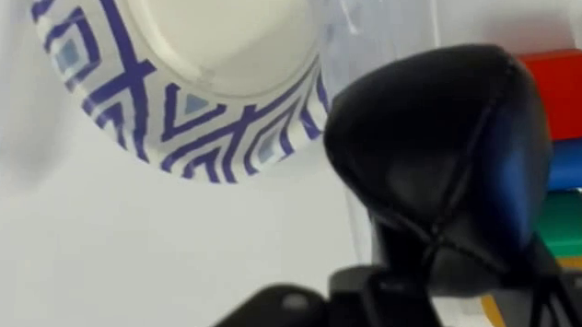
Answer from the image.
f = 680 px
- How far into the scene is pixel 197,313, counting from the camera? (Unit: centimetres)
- Maybe 41.2 centimetres.
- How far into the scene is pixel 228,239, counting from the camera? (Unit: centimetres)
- Maybe 37.5 centimetres.
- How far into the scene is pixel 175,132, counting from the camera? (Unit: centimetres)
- Maybe 29.6 centimetres.
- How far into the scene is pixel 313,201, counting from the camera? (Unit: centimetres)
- Maybe 34.9 centimetres.
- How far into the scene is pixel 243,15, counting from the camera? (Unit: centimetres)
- Maybe 29.4 centimetres.
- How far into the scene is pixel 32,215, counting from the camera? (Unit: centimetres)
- Maybe 39.5 centimetres.
